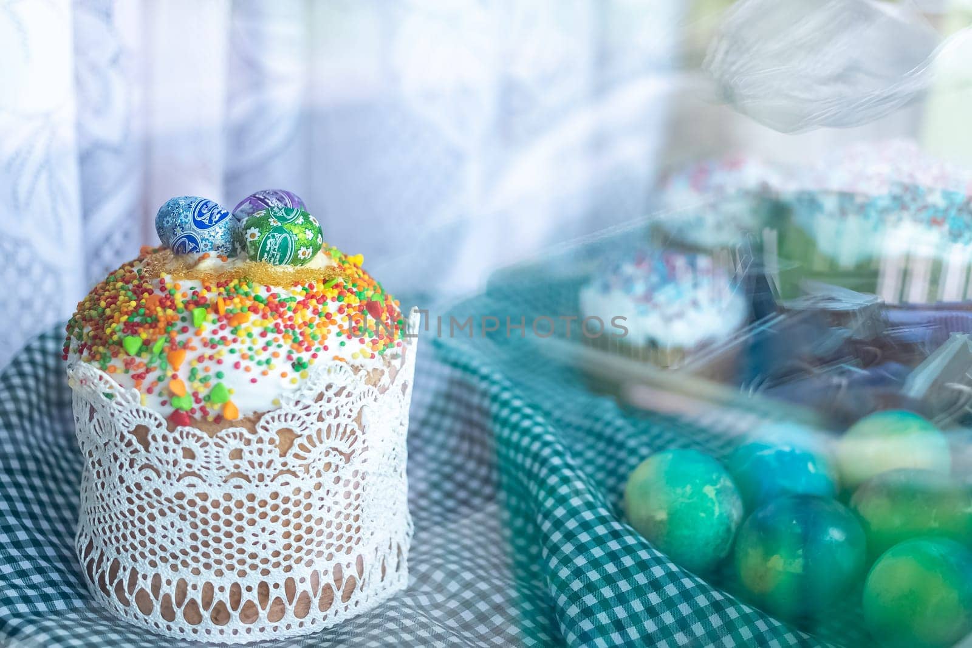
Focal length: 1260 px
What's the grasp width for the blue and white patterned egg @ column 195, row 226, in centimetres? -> 1.9 centimeters.
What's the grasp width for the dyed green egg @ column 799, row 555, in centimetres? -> 4.4 centimeters.
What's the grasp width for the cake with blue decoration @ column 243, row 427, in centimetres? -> 11.0 centimeters.
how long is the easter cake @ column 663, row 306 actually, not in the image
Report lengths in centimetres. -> 7.6 centimeters.
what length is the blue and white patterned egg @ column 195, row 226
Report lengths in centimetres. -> 2.7 centimeters.
